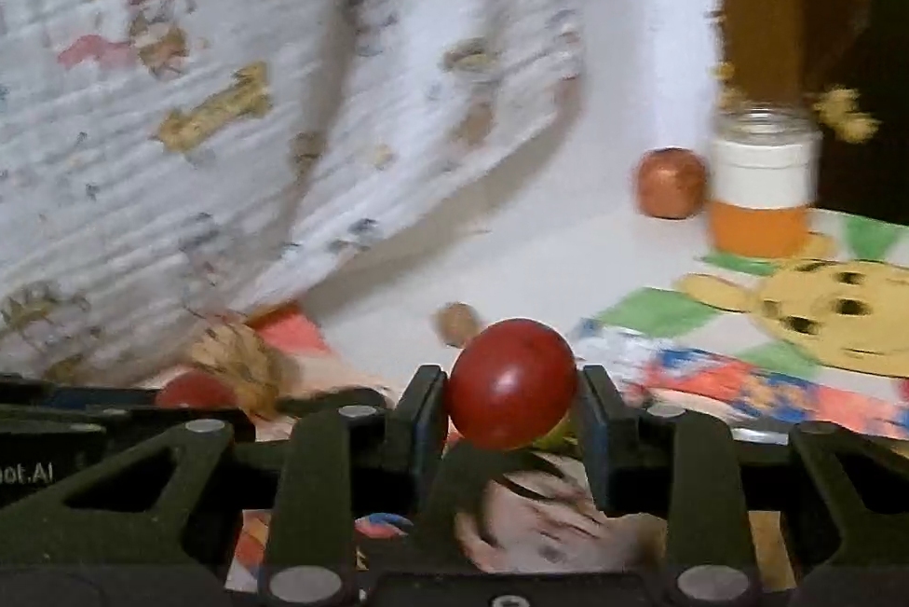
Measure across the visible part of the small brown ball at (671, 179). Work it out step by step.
Real size: about 5.9 cm
Opposite edges: (671, 148), (671, 218)
Size in pixels = 218 - 148 = 70 px
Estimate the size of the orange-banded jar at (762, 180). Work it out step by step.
Real size: about 11.3 cm
Opposite edges: (758, 258), (767, 105)
Size in pixels = sqrt((767 - 758)^2 + (258 - 105)^2) = 153 px
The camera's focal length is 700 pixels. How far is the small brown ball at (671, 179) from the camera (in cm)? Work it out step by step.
Depth = focal length * real size / size in pixels = 700 * 5.9 / 70 = 59.0 cm
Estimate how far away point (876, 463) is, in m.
0.074
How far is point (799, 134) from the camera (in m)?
0.467
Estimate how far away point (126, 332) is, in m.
0.334
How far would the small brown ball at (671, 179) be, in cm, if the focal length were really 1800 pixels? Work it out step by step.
Depth = focal length * real size / size in pixels = 1800 * 5.9 / 70 = 151.7 cm
